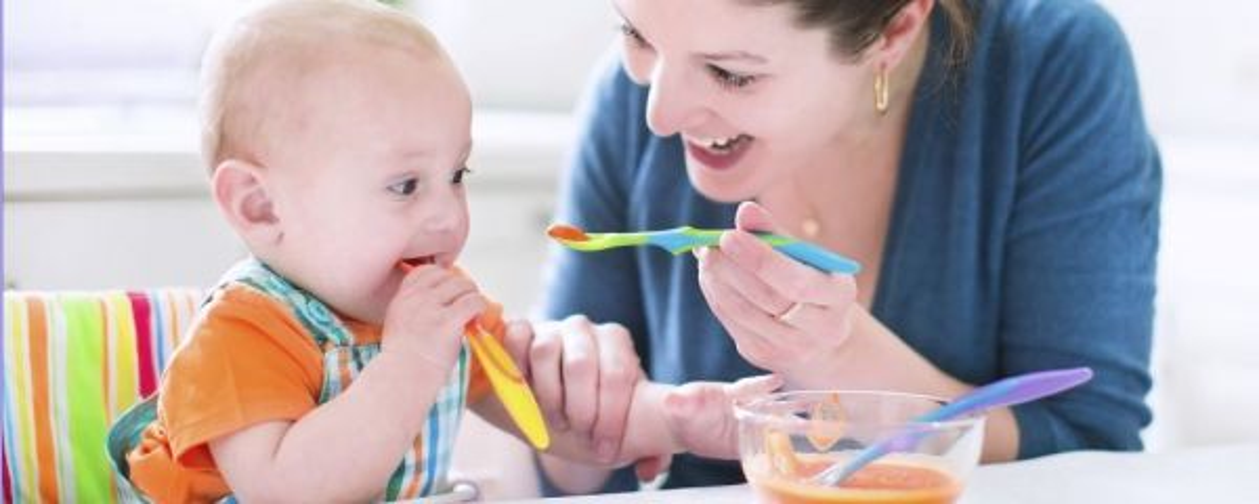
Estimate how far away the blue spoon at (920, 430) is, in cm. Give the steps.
Edges: (813, 480), (1085, 367)
Actual span across the view ≈ 18.3 cm
Span in the image = √((1085 - 813)² + (480 - 367)²) = 295 px
Focal length ≈ 1510 px
Distance from the camera = focal length × actual span / span in the image = 1510 × 18.3 / 295 = 93.7 cm
